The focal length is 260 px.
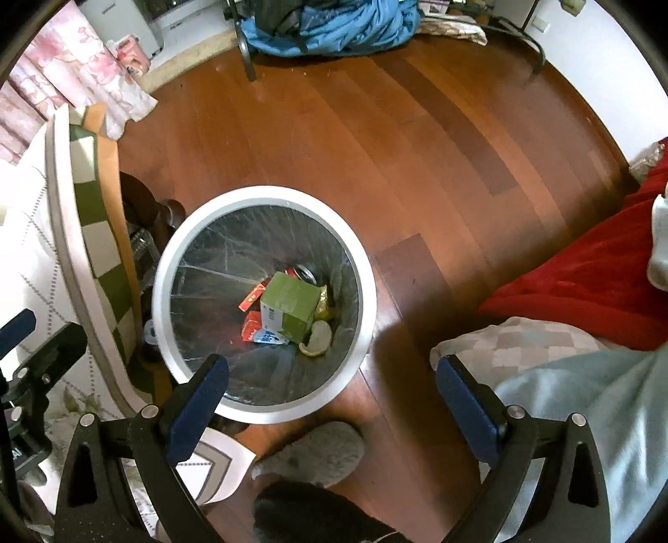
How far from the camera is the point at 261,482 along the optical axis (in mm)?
406

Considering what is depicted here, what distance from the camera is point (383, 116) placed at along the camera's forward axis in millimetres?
567

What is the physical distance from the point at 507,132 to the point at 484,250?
0.443 metres

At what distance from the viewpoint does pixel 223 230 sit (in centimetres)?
29.1

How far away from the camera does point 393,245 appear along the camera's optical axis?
0.519 m

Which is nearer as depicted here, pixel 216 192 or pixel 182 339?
pixel 182 339

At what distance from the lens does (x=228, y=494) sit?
0.671 feet

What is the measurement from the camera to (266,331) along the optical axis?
1.237 feet

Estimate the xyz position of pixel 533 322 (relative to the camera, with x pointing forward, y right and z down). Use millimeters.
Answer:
(213, 218, 42)

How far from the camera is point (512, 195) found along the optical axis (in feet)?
1.715

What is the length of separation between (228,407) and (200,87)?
100.3 cm

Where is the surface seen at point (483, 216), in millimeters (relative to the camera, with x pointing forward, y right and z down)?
(518, 358, -158)

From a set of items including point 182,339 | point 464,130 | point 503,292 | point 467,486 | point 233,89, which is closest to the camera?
point 182,339

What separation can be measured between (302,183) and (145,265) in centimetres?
40.0

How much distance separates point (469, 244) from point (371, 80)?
564mm

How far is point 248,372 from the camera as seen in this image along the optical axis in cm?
31.1

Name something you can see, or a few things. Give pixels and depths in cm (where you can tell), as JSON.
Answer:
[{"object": "red blanket", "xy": [585, 284]}, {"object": "grey slipper", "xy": [313, 450], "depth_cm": 40.4}]

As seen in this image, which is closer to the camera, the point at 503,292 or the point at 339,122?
the point at 503,292
